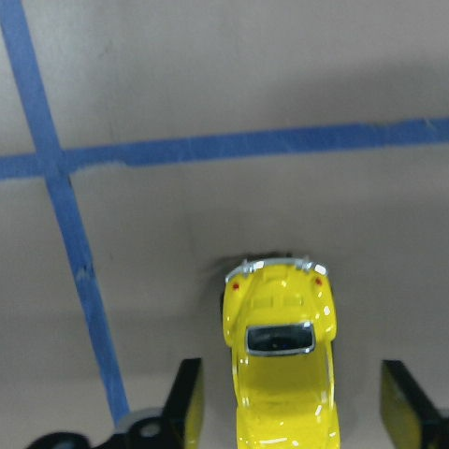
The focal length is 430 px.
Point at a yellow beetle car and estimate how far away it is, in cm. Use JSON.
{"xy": [279, 320], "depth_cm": 16.0}
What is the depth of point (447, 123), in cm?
16.4
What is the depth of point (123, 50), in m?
0.158
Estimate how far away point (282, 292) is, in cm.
16.5
